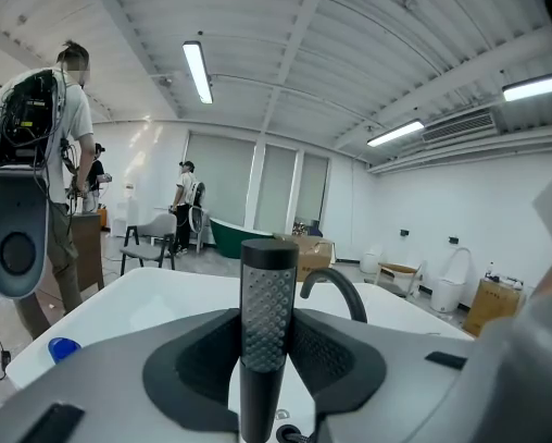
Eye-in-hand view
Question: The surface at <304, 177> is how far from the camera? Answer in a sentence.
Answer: Along the camera's viewing axis, the surface at <304, 177> is 12.6 feet out.

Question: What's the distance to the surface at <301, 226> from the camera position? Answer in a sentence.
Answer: The surface at <301, 226> is at a depth of 12.8 feet.

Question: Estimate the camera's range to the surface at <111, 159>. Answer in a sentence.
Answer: The surface at <111, 159> is at a depth of 8.2 feet.

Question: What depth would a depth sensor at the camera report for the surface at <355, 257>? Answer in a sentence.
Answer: The surface at <355, 257> has a depth from the camera of 13.5 feet.

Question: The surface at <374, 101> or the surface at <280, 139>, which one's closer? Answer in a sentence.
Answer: Of the surface at <280, 139> and the surface at <374, 101>, the one in front from the camera's view is the surface at <374, 101>.

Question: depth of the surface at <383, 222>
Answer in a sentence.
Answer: The surface at <383, 222> has a depth from the camera of 12.6 feet.

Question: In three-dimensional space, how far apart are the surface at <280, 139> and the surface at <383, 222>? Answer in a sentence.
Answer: From the surface at <280, 139> to the surface at <383, 222> it is 10.5 feet.

